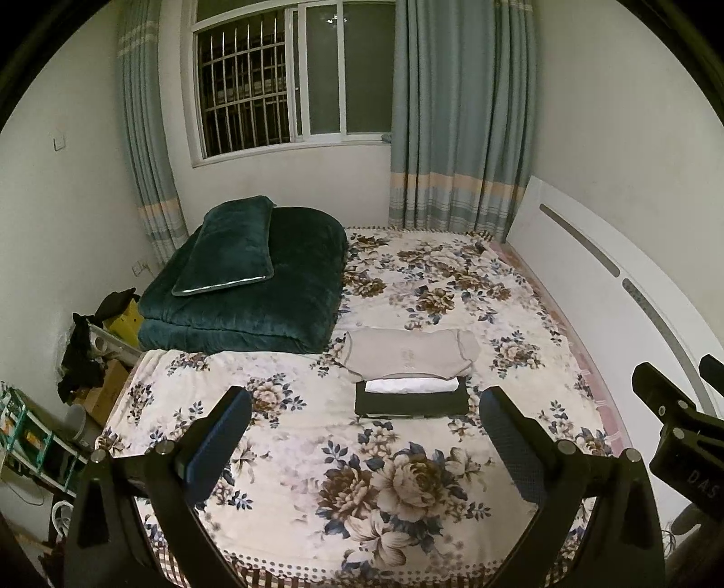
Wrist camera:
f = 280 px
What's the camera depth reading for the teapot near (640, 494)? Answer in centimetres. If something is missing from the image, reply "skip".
skip
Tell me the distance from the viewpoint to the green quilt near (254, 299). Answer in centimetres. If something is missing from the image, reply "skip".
84.7
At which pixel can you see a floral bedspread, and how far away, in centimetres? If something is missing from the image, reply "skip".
(362, 475), 57.0 cm
